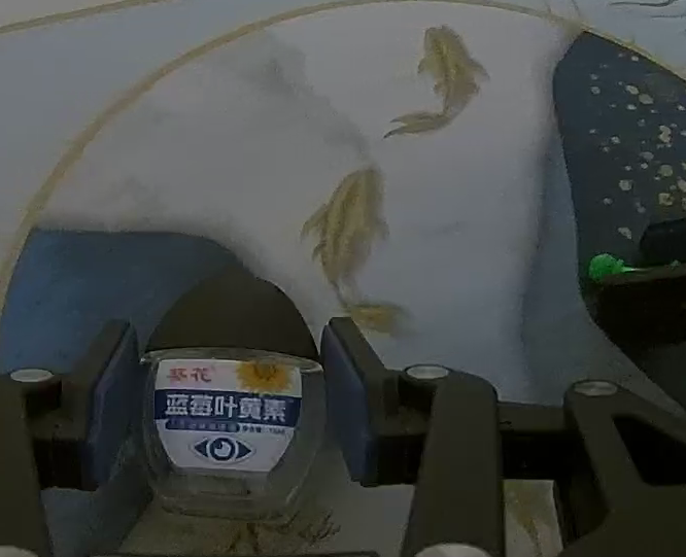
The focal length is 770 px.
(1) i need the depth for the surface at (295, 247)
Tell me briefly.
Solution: Looks like 7.5 in.
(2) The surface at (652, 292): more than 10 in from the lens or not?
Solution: No
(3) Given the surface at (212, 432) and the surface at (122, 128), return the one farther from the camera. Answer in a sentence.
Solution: The surface at (122, 128) is further.
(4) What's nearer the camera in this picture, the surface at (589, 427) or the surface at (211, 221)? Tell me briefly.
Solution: Looks like the surface at (589, 427).
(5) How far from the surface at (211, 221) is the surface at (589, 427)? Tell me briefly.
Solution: 4.9 in or so.
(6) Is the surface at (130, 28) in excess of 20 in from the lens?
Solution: No
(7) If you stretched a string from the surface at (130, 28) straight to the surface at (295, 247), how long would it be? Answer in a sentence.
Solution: They're about 3.8 in apart.
